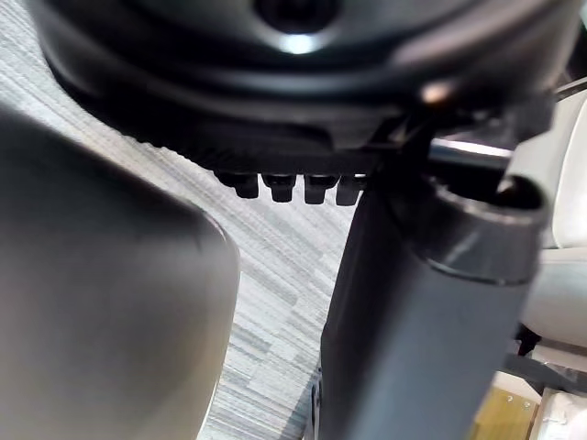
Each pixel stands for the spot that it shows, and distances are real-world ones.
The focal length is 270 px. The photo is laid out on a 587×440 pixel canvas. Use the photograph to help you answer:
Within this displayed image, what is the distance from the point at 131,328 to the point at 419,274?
0.446 feet

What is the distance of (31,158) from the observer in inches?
4.35

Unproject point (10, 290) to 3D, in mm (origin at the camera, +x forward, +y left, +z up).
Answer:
(93, 103, -19)

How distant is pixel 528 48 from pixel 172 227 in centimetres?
16.0

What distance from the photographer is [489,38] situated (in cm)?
3.5

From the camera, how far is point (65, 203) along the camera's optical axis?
0.113 m

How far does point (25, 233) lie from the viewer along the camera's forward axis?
10.0cm

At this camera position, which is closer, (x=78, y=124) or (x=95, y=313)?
(x=95, y=313)

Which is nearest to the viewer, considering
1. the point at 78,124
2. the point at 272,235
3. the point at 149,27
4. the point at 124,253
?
the point at 149,27

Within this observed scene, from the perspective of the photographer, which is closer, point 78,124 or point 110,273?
point 110,273

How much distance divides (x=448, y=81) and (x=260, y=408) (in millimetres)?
731

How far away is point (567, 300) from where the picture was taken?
633mm

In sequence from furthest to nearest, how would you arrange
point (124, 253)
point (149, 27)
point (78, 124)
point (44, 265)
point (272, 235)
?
point (272, 235) > point (78, 124) > point (124, 253) > point (44, 265) > point (149, 27)

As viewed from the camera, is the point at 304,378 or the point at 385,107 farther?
the point at 304,378

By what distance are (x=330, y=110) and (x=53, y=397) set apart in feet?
0.332

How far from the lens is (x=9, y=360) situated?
0.086 metres

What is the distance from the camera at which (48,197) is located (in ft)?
0.357

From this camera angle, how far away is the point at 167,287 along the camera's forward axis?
0.472 feet

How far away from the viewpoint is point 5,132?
108 mm

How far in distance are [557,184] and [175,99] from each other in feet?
2.881

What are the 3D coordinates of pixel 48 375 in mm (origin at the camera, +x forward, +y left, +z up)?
(75, 72, -39)

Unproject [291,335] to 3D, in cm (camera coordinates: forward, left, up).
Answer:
(66.1, 3.4, -24.6)
